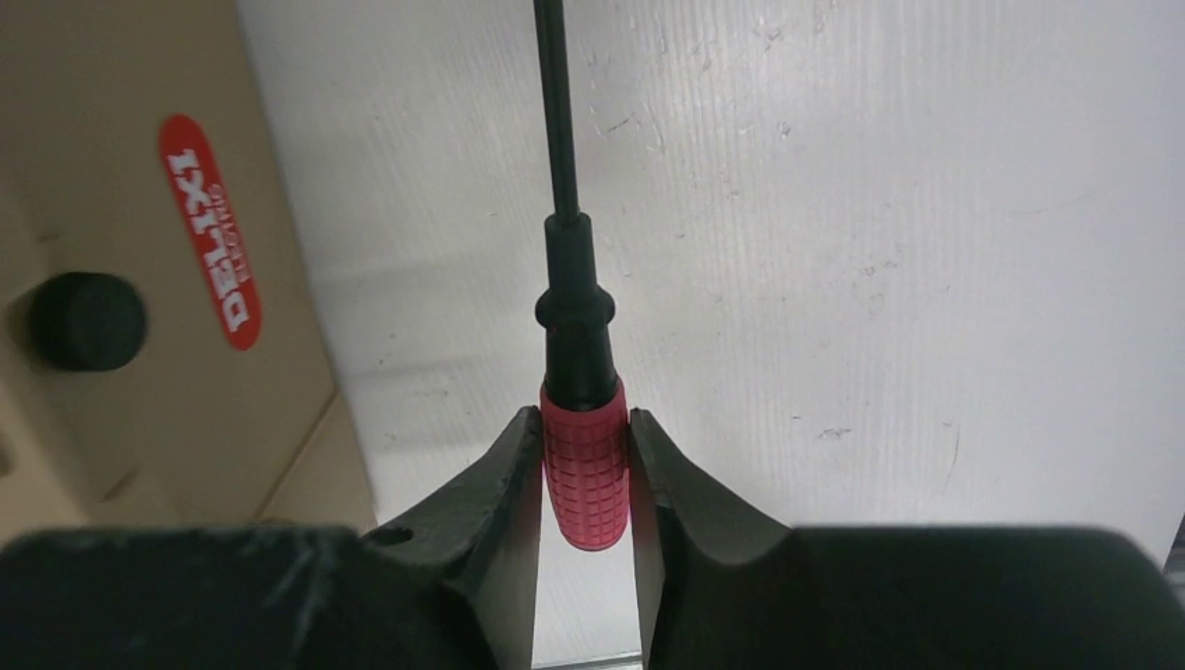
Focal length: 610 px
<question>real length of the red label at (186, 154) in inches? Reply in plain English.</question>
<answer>The length of the red label at (186, 154) is about 3.0 in.</answer>
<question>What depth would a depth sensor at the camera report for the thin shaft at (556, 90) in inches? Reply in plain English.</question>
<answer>The depth of the thin shaft at (556, 90) is 4.1 in.</answer>
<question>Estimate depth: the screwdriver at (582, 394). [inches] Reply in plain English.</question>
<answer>The camera sees the screwdriver at (582, 394) at a depth of 5.1 in.</answer>
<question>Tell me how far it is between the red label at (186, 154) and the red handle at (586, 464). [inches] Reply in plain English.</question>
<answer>The actual distance between the red label at (186, 154) and the red handle at (586, 464) is close to 6.1 in.</answer>
